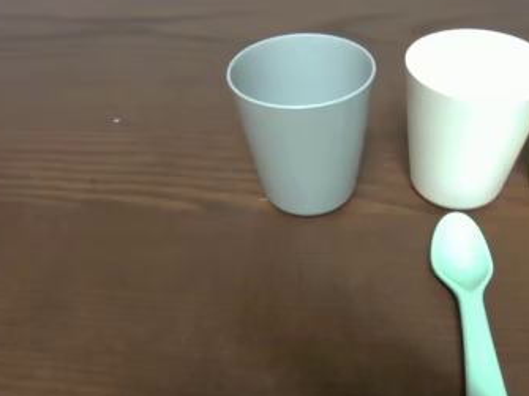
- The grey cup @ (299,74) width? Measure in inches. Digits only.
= 2.6
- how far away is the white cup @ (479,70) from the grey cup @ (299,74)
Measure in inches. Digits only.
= 4.2
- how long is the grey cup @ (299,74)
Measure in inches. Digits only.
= 3.9
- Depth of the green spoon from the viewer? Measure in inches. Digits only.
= 11.0
